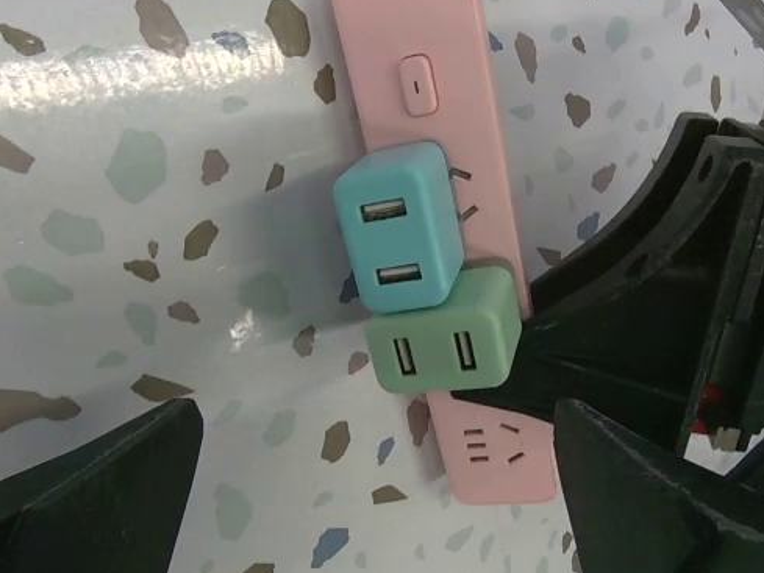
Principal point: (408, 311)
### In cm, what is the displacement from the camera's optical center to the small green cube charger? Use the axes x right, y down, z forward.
(1.2, 1.0, 16.9)

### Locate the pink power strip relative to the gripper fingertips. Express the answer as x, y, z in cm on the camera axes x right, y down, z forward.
(0.8, -11.3, 2.8)

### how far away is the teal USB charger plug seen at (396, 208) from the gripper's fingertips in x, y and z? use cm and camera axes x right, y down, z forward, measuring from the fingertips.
(0.5, -5.1, 0.9)

